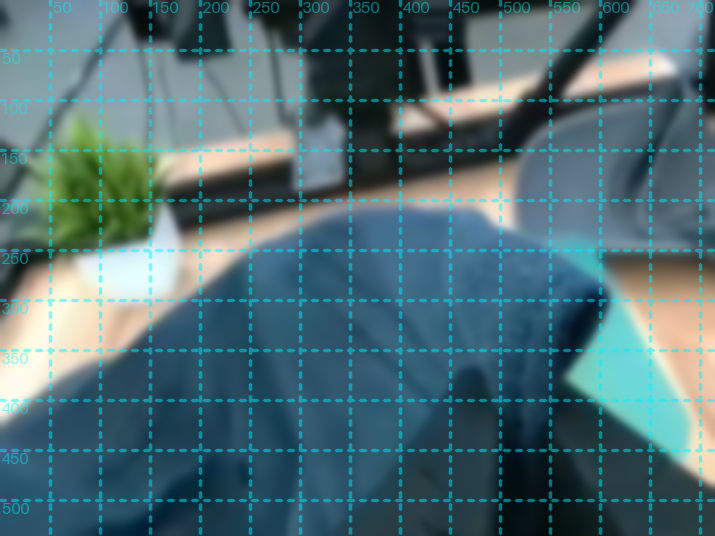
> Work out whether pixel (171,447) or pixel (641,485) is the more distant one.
pixel (171,447)
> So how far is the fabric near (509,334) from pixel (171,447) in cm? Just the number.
12.8
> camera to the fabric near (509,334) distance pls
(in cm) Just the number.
10.1
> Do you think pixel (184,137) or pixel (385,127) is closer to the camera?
pixel (385,127)
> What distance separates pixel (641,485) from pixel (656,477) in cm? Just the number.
0.3
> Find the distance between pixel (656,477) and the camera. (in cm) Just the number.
6.7
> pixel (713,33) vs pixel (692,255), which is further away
pixel (713,33)
